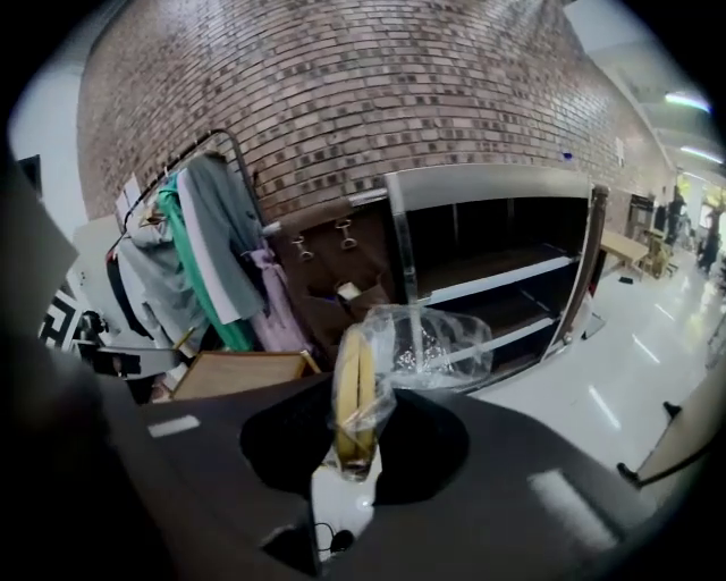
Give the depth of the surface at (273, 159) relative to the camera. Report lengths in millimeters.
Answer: 638 millimeters
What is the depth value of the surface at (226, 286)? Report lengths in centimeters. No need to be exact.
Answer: 44 centimeters
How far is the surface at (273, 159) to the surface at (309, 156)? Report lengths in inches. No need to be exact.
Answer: 7 inches
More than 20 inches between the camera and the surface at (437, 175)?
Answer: no
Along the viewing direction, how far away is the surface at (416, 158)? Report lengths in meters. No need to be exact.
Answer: 0.67 meters
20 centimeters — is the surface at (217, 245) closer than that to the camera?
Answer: no
